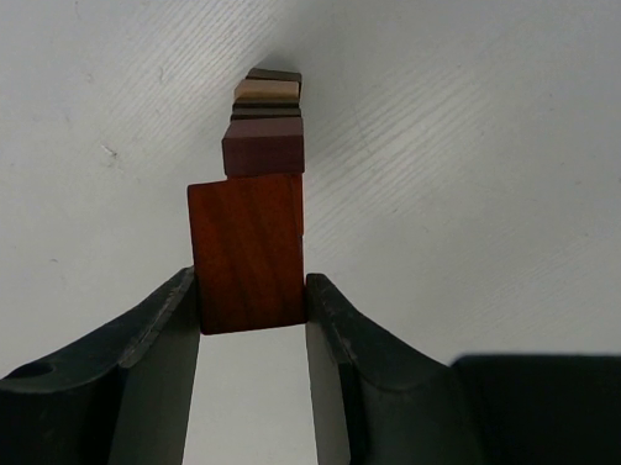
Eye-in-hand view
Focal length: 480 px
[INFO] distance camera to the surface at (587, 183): 30.8 centimetres
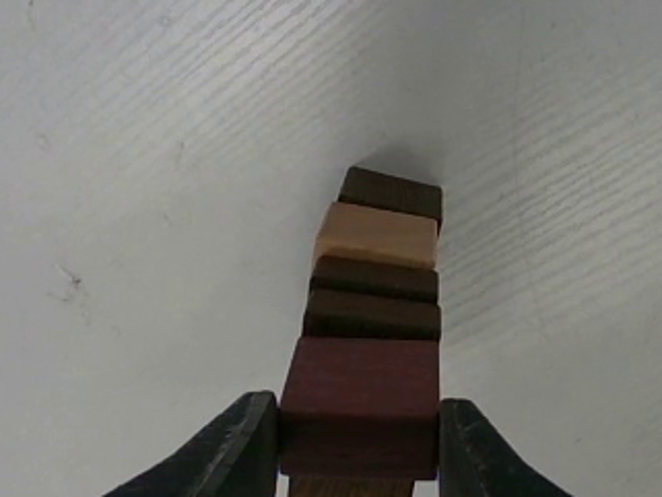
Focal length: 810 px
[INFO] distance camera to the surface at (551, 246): 25.1 centimetres
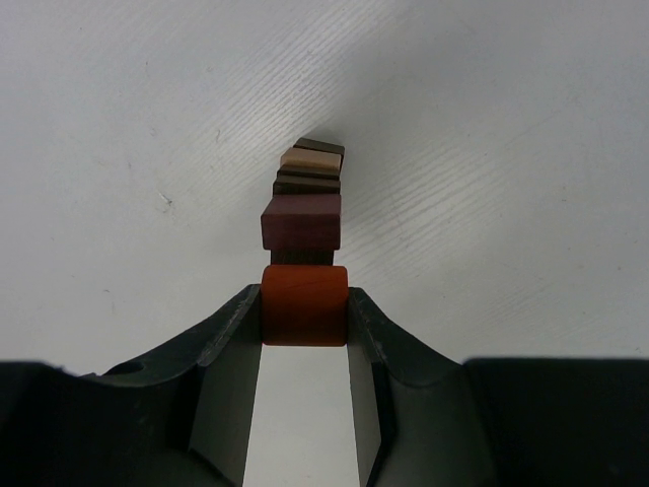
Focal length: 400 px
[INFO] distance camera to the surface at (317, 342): 14.1 centimetres
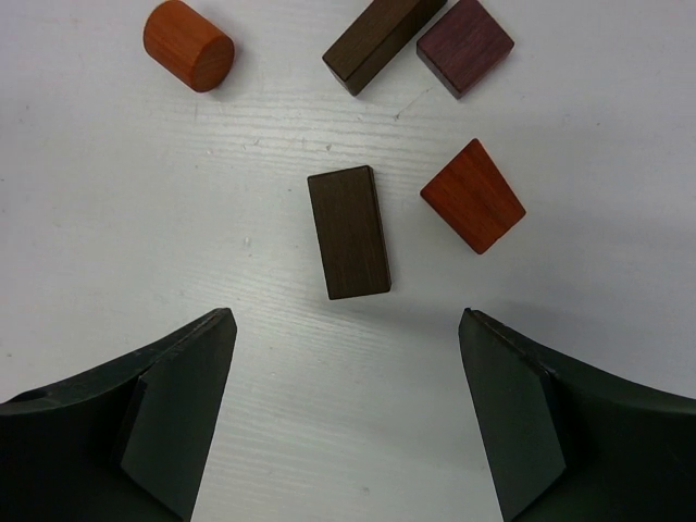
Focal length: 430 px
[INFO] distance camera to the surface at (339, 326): 22.0 centimetres
